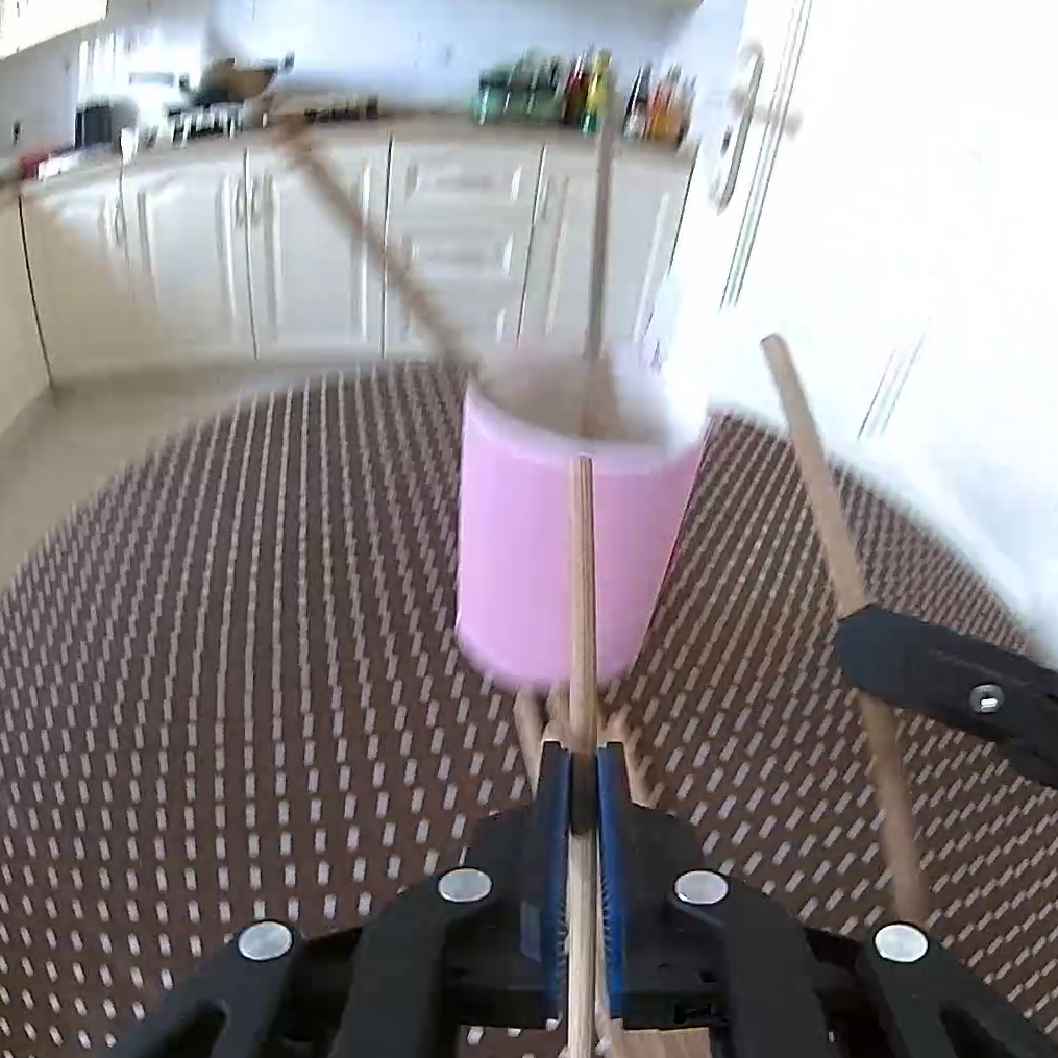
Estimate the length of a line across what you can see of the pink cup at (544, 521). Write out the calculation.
True span ≈ 7.5 cm
Endpoints: (461, 515), (678, 531)
Span in pixels = sqrt((678 - 461)^2 + (531 - 515)^2) = 218 px
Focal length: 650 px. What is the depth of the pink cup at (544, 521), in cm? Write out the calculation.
Distance from the camera = focal length * true span / span in pixels = 650 * 7.5 / 218 = 22.4 cm
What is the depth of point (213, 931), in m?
0.164
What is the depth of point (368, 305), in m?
1.530
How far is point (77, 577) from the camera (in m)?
0.248
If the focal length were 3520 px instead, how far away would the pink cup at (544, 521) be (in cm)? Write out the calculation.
Distance from the camera = focal length * true span / span in pixels = 3520 * 7.5 / 218 = 121.1 cm
